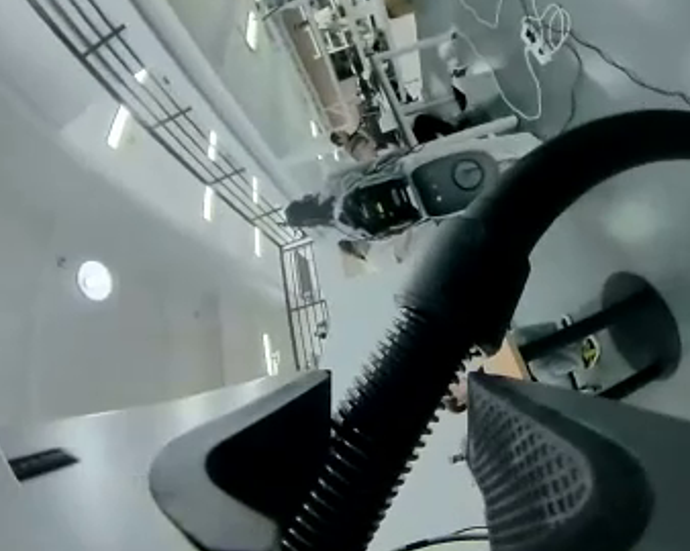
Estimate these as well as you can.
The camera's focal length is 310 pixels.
From the camera, how far is point (x=531, y=74), in meters? Round it. Leave out the unit.
1.2
From the camera, how far is point (x=423, y=137), in meters? Round it. Leave out the unit.
2.5
From the camera, how far is point (x=415, y=213), in meters? Round it. Leave out the unit.
1.7
